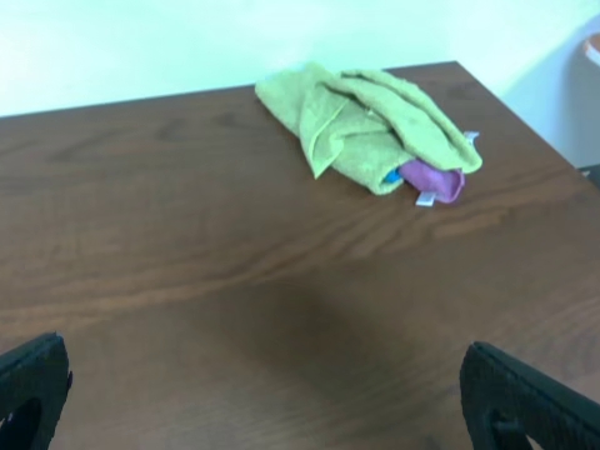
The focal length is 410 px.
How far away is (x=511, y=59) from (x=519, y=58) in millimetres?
18

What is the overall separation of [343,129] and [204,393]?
0.337 metres

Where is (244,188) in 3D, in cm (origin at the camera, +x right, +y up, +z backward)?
(-7.0, 4.6, -50.0)

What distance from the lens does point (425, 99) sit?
0.551 m

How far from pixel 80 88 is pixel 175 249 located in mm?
327

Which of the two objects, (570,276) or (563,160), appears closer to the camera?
(570,276)

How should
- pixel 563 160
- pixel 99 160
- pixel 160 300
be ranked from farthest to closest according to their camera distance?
pixel 563 160
pixel 99 160
pixel 160 300

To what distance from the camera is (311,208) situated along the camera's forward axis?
495 millimetres

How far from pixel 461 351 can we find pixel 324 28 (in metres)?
0.511

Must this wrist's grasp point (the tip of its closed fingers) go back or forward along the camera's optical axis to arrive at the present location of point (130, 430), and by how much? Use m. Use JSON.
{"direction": "forward", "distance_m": 0.224}

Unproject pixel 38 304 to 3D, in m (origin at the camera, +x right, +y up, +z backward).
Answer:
(-0.255, -0.078, -0.371)

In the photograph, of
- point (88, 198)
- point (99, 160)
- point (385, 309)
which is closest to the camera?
point (385, 309)

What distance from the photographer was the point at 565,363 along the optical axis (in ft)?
1.357

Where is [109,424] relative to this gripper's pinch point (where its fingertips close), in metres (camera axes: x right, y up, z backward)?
(-0.147, -0.130, -0.224)

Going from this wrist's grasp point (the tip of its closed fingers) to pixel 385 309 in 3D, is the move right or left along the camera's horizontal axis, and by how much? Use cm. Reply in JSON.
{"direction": "right", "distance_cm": 9.5}

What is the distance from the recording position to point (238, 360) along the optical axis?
1.203 feet

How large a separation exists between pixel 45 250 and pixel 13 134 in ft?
0.700

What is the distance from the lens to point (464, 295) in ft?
1.462

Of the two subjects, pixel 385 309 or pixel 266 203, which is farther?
pixel 266 203

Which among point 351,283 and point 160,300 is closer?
point 160,300

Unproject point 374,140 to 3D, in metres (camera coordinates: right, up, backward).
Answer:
(0.089, 0.103, -0.507)

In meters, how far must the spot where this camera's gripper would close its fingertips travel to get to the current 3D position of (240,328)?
0.303

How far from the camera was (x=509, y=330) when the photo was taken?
427 millimetres

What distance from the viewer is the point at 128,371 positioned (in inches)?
13.61

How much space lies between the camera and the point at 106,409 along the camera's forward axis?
325 mm

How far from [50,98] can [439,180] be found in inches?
21.79

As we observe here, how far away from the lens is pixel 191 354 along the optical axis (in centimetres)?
36.4
